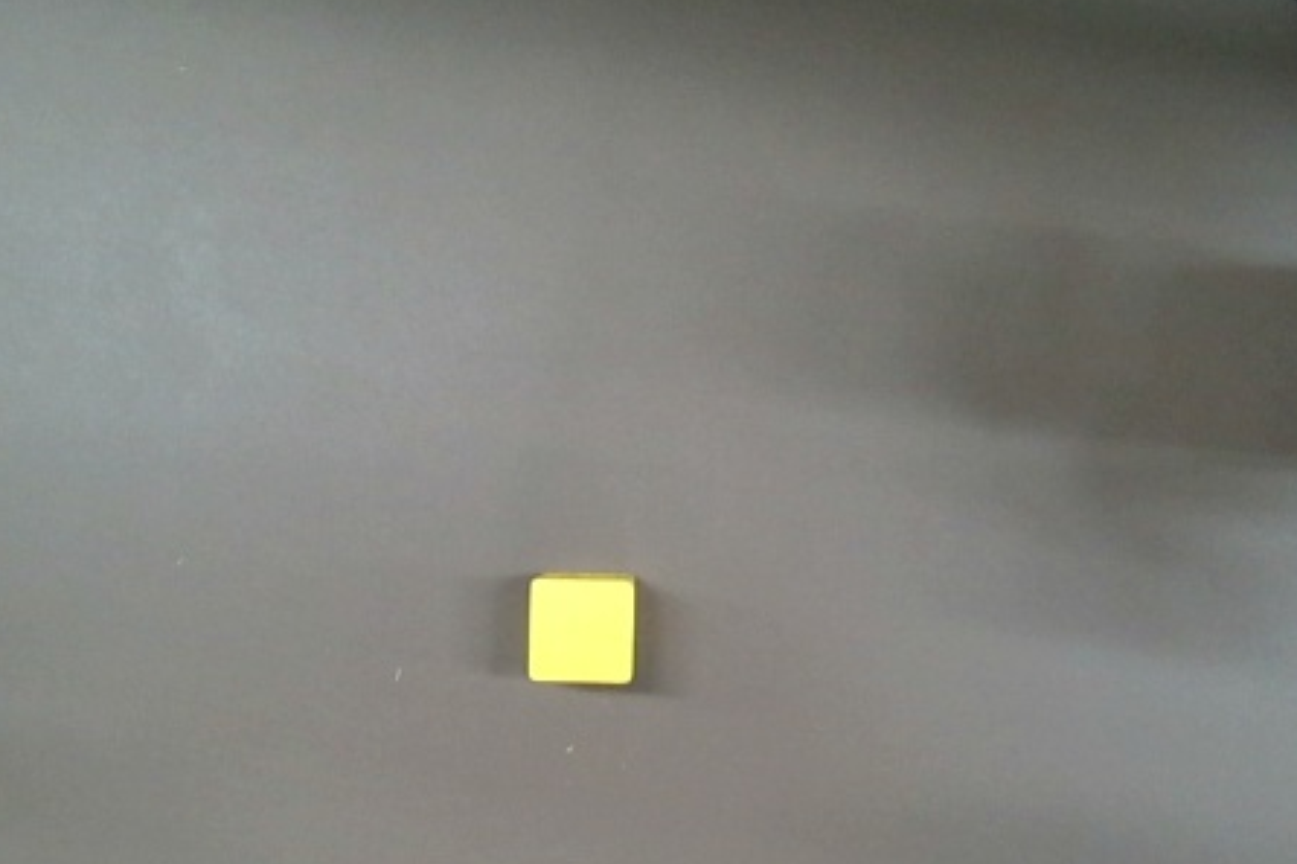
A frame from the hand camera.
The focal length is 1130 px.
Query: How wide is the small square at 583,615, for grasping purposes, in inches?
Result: It's about 2.0 inches across.
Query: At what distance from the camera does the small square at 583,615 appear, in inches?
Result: 21.2 inches or so.
